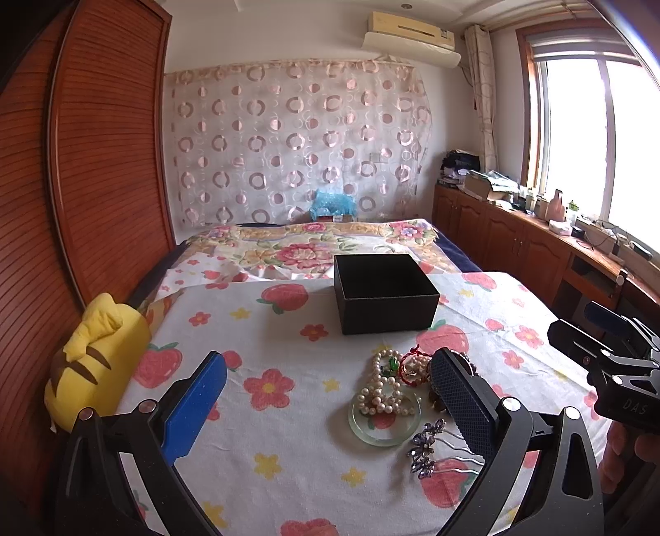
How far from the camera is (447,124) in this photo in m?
1.852

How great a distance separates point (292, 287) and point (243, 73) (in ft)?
6.869

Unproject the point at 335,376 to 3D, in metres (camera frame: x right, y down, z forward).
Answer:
(0.006, 0.106, 0.266)

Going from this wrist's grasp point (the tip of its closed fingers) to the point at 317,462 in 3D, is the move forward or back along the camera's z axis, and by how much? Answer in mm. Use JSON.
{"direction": "forward", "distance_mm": 47}

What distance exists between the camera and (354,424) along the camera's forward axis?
0.698ft

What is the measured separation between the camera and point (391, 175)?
80.49 inches

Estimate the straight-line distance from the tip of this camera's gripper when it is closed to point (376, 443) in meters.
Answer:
0.137

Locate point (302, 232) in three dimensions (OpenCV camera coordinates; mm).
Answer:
(-158, -274, 1431)

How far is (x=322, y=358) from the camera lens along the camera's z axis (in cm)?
28.9

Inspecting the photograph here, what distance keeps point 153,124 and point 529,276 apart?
2.195m

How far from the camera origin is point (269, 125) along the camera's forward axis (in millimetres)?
1739

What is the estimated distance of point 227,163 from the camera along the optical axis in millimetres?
1834

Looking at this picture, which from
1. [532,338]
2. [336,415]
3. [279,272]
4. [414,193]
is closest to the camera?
[336,415]

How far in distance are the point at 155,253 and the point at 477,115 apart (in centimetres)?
259.7

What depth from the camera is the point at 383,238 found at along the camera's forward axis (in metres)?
1.390

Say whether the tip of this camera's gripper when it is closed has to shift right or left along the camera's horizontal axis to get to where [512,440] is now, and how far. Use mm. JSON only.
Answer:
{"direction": "right", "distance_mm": 49}

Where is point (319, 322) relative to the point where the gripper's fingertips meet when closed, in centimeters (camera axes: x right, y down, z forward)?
(-1.3, 2.4, 21.7)

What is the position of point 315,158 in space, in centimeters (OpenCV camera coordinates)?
(-12.1, -101.0, 194.4)

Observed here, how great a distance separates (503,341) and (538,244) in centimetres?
125.5

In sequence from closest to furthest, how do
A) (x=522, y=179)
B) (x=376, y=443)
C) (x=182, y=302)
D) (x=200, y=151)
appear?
(x=376, y=443) < (x=182, y=302) < (x=522, y=179) < (x=200, y=151)

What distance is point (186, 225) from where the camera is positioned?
202.0 cm

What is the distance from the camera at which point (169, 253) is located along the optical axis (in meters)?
1.098

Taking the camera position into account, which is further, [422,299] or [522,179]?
[522,179]

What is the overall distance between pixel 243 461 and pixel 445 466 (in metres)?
0.179

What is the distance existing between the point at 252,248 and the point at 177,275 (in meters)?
0.467

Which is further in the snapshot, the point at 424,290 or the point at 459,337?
the point at 424,290

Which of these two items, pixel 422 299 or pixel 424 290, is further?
pixel 424 290
